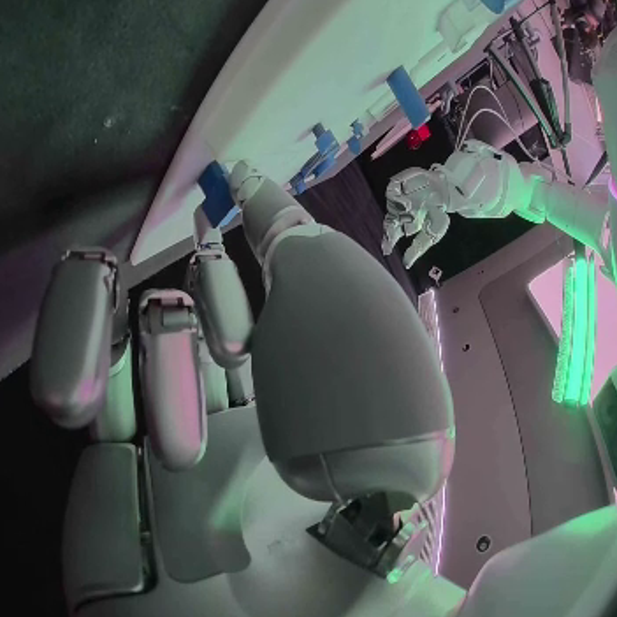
Next, the distance between the spot at (271, 90) and the spot at (123, 257). Answer in inches. Number only.
5.4
Compare the depth of the spot at (366, 46) and the spot at (468, 384); which is closer to the camera?
spot at (366, 46)
distance the spot at (378, 36) and the spot at (468, 384)
Answer in inches. Number only.
86.4
Give an estimate of the distance between the spot at (210, 120) and the spot at (366, 46). Answer in inches. Number only.
2.8
What's nearer the camera in this picture, the spot at (123, 257) or the spot at (271, 90)?
spot at (271, 90)
